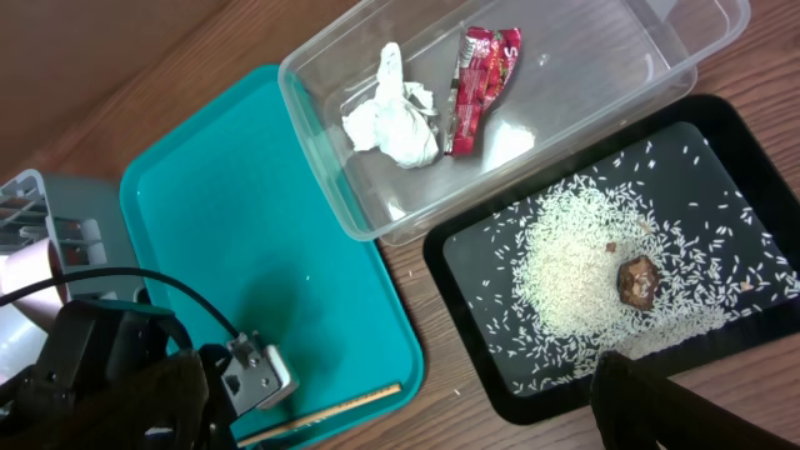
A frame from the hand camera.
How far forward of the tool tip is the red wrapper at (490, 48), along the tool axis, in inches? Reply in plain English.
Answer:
Looking down the gripper's axis, the fingertips are behind the red wrapper at (490, 48) by 13.5 in.
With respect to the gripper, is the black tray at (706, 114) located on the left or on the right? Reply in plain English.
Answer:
With the gripper as reference, the black tray at (706, 114) sits to the right.
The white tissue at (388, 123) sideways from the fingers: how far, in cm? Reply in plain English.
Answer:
The lateral offset of the white tissue at (388, 123) from the gripper fingertips is 1.1 cm to the left.
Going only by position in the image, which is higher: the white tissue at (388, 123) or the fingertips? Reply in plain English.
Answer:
The white tissue at (388, 123) is higher in the image.
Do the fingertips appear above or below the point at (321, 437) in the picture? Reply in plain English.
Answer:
The fingertips appear above the point at (321, 437) in the picture.
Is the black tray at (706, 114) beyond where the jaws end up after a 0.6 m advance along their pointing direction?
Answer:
No.
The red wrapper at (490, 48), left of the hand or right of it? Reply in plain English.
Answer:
In this image, the red wrapper at (490, 48) sits on the gripper's right.
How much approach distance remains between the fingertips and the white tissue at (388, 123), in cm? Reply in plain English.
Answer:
In the pointing direction, the distance still to close between the jaws and the white tissue at (388, 123) is 32.4 cm.
